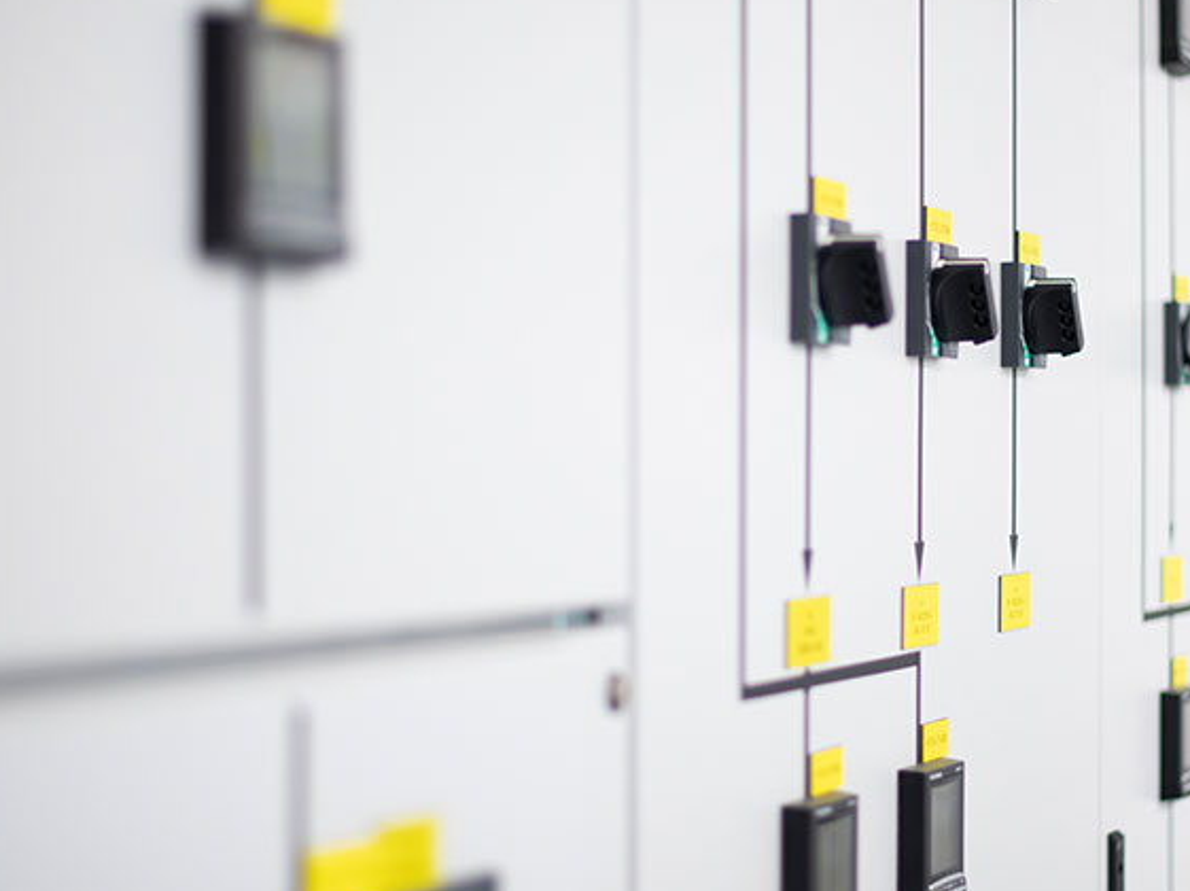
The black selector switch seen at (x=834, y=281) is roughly 0.068 m across.
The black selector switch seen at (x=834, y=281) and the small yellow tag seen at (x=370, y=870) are 0.399 m apart.
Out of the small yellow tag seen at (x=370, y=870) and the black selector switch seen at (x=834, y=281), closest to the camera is the small yellow tag.
